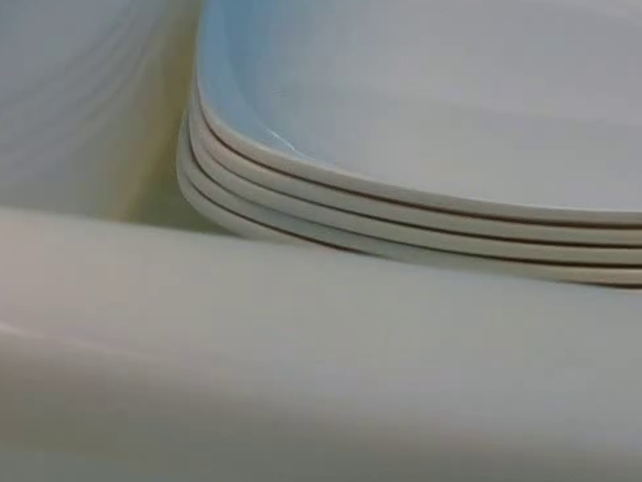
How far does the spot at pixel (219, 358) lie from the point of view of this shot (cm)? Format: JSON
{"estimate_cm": 11.6}
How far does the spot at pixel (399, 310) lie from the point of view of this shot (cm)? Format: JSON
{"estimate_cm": 12.2}
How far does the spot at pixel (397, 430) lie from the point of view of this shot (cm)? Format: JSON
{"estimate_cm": 11.0}
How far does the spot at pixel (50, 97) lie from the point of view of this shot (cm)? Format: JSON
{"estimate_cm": 33.9}
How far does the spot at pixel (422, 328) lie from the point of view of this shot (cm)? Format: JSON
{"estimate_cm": 11.9}
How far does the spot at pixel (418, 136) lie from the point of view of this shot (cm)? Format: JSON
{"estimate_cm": 40.0}
